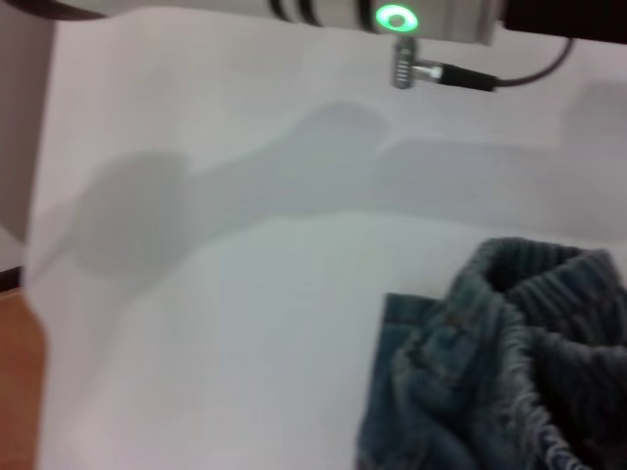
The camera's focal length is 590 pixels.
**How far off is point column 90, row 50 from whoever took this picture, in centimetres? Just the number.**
46.3

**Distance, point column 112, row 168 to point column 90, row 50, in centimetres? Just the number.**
12.1

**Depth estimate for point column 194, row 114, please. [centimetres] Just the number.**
41.2

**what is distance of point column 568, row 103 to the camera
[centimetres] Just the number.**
34.8

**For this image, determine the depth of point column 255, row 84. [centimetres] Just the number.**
41.4

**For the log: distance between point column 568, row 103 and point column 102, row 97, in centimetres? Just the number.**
31.7

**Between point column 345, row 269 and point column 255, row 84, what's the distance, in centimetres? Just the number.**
16.1

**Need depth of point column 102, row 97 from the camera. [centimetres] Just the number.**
43.7

